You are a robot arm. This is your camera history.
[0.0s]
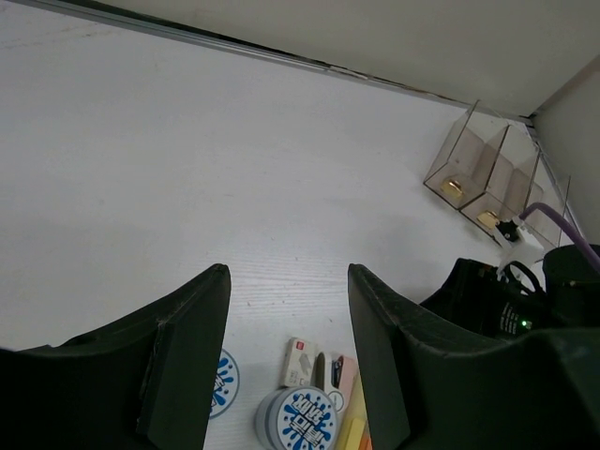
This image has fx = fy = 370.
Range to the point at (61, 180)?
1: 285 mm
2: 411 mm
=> 2: 411 mm
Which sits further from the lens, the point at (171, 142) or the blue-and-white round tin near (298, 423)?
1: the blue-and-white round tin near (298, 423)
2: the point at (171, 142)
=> 2: the point at (171, 142)
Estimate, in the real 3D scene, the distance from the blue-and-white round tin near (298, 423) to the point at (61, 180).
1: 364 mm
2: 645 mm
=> 1: 364 mm
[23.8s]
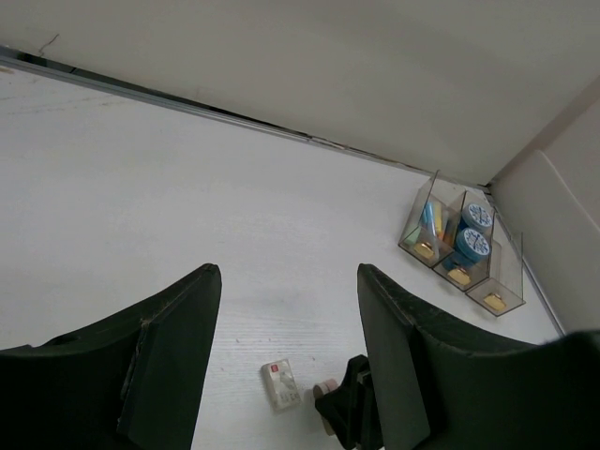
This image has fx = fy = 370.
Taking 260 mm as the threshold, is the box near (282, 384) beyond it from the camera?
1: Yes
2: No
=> 1: Yes
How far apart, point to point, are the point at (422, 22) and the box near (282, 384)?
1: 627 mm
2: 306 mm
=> 1: 627 mm
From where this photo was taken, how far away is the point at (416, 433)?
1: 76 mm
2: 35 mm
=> 1: 76 mm
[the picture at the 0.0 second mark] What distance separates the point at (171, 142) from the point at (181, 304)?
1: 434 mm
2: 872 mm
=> 1: 434 mm
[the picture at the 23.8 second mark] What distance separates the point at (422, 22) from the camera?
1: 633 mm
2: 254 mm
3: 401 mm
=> 1: 633 mm
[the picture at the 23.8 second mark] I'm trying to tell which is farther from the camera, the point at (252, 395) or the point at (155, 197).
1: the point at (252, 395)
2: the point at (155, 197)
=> 2: the point at (155, 197)
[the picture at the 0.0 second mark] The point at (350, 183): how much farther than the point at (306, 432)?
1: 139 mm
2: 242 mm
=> 2: 242 mm
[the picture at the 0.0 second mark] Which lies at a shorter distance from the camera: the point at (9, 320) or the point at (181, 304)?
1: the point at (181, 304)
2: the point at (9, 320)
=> 1: the point at (181, 304)
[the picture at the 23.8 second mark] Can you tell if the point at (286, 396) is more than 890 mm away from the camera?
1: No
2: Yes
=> 1: No
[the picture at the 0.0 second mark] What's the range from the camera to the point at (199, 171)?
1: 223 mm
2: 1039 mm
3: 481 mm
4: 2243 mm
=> 3: 481 mm
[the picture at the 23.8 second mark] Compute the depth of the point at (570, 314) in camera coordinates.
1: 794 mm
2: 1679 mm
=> 1: 794 mm
